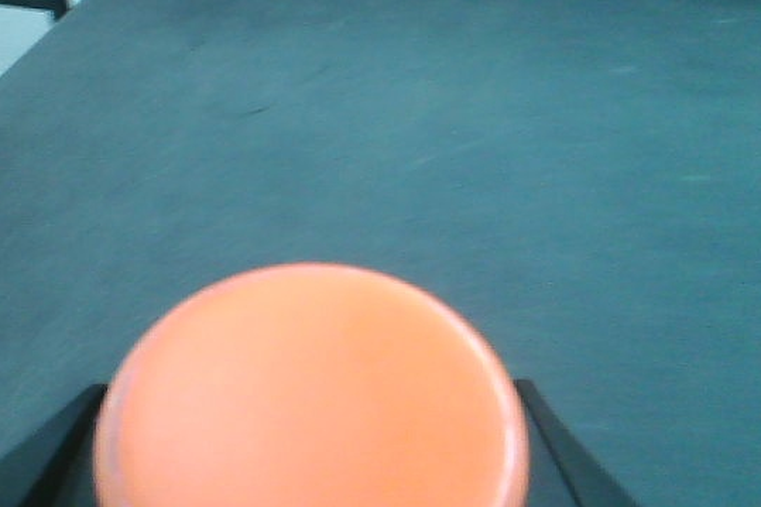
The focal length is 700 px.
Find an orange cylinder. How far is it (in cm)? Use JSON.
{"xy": [309, 437], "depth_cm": 8.2}
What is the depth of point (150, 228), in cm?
35.3
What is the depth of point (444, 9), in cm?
56.4
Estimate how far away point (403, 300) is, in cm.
9.9
